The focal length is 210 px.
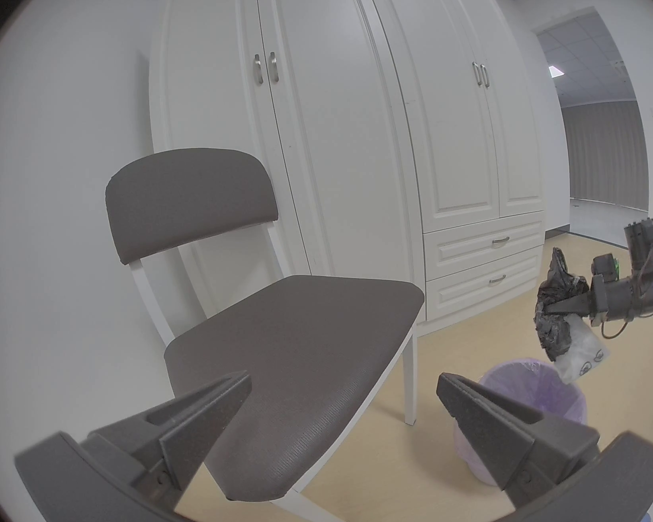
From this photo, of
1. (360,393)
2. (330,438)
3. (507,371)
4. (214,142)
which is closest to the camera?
(330,438)

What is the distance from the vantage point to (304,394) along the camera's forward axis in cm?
17.8

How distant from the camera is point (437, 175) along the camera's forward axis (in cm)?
61.7

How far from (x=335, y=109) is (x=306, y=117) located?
3.51 inches

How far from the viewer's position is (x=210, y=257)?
0.60 meters

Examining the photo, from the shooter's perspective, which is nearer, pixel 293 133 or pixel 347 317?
pixel 347 317

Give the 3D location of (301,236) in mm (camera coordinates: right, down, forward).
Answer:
(-76, -75, 625)

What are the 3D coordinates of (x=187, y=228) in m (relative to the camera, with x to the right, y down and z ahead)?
(-0.284, -0.069, 0.378)

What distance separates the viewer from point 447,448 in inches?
13.56

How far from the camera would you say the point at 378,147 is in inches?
22.75

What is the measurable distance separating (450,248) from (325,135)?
0.57 meters

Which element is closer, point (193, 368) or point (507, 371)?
point (193, 368)

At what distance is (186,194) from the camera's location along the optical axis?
37.7cm

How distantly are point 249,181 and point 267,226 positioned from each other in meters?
0.13

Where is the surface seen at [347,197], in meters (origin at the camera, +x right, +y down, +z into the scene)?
(0.060, -0.192, 0.609)

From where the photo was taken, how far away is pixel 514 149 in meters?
0.61

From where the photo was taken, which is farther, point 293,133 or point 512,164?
point 512,164

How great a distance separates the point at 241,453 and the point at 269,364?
0.367 ft

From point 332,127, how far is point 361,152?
113 millimetres

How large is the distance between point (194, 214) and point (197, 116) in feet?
1.20

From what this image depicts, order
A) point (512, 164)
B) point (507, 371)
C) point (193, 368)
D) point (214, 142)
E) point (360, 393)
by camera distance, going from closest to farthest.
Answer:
point (360, 393)
point (193, 368)
point (507, 371)
point (214, 142)
point (512, 164)

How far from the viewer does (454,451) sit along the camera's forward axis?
327mm

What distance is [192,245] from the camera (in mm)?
589
